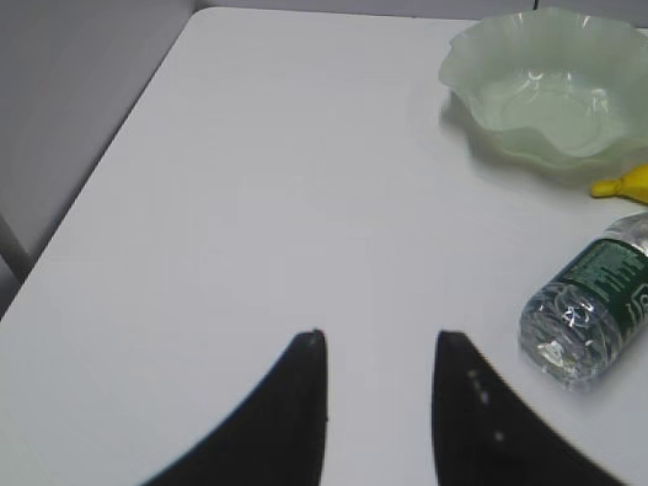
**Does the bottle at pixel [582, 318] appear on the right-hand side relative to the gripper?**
Yes

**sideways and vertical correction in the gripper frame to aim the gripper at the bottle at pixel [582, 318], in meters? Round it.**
Right 0.12m, then down 0.11m

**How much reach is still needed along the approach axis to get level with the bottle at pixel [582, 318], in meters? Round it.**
0.21m

